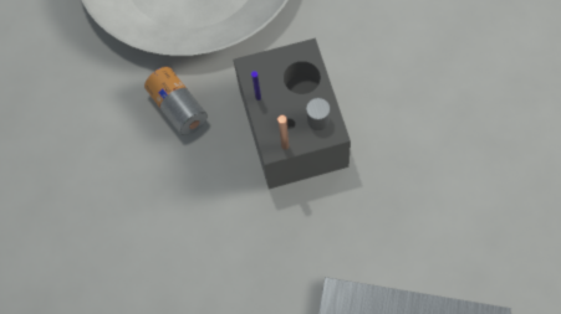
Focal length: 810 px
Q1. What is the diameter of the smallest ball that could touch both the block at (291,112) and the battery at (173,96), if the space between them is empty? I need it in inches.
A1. 1.2

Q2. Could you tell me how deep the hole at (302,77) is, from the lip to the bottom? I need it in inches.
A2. 0.9

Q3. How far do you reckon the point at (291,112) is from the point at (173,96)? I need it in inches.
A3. 3.9

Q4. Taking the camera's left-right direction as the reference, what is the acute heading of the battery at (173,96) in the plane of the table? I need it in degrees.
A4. 53

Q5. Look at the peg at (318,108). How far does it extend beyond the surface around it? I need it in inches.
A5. 0.8

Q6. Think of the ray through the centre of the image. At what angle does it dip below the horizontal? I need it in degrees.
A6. 67

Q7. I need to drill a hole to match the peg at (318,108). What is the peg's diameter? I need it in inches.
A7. 0.6

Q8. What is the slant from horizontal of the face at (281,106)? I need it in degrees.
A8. 0

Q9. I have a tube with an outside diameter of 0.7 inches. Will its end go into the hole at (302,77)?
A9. Yes.

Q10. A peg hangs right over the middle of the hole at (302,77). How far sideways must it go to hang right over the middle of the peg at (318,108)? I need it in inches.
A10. 1.5

